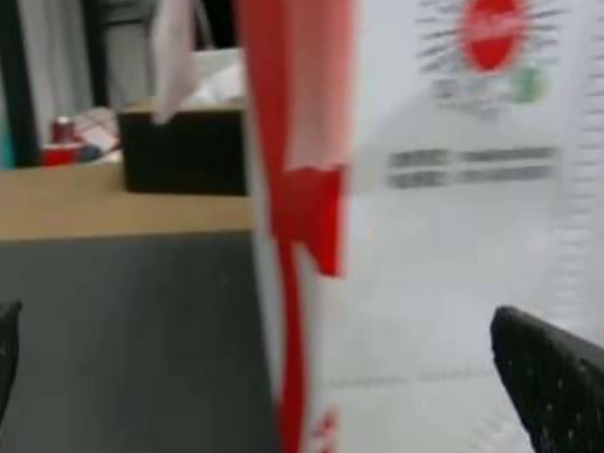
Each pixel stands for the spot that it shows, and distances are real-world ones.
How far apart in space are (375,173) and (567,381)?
0.10 metres

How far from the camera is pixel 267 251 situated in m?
0.30

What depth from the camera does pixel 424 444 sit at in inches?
9.00

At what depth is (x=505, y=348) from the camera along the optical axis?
12.3cm

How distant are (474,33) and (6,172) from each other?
762mm

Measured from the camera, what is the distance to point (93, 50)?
1.38 meters

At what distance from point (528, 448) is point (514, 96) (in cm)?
10.7

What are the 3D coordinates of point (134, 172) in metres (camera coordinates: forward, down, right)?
(0.691, -0.051, -0.212)

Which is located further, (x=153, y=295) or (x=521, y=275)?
(x=153, y=295)

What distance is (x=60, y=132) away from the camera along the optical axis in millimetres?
1150

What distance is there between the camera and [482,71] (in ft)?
0.63

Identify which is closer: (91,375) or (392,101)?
(392,101)

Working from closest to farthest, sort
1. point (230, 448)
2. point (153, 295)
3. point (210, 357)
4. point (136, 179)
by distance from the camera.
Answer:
1. point (230, 448)
2. point (210, 357)
3. point (153, 295)
4. point (136, 179)

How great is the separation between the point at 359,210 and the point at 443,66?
1.65 inches

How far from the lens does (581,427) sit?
0.10m

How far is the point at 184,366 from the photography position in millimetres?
408

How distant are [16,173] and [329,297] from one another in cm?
71.4

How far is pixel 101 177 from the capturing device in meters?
0.74

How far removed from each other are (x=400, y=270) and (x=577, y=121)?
6.6 centimetres

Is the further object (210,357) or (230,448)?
(210,357)

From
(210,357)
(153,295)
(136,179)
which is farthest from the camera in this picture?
(136,179)

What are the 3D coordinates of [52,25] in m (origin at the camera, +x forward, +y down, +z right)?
(1.140, -0.319, -0.525)

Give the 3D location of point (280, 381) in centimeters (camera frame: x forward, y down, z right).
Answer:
(29.9, 6.2, -1.2)
